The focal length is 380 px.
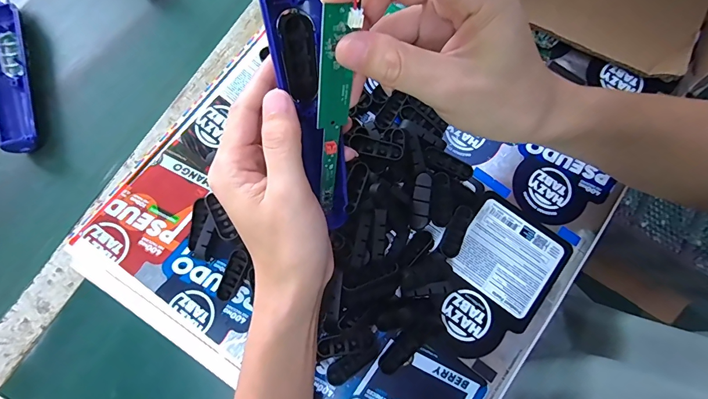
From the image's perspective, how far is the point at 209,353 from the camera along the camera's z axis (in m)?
0.322

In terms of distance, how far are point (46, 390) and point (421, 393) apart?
1.023 ft

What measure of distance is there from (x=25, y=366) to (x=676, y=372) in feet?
1.689

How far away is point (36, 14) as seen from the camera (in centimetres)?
39.4

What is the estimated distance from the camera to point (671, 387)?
275 mm

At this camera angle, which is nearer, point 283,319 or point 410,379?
point 283,319

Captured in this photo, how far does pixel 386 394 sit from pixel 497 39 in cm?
27.9

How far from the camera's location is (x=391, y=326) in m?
0.311

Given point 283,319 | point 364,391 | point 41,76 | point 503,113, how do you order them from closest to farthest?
point 503,113 < point 283,319 < point 364,391 < point 41,76

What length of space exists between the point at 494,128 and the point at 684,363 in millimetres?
242

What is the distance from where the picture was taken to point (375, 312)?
0.312 metres

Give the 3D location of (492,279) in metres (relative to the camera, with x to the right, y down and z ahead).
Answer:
(0.125, 0.072, 0.340)

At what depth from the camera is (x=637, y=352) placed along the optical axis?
32.1cm

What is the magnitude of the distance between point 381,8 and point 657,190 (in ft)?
0.859

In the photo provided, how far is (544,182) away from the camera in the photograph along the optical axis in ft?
1.183

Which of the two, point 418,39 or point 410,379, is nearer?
point 418,39

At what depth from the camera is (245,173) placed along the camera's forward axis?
214mm

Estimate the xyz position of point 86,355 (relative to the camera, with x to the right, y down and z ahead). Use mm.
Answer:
(-227, 132, 319)

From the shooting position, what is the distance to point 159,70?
1.336 ft

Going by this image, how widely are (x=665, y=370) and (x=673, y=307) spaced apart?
2.331 ft

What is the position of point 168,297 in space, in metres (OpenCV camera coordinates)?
(-0.160, 0.085, 0.326)

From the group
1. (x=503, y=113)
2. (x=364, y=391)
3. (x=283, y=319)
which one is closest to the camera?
(x=503, y=113)

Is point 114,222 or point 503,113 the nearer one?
point 503,113
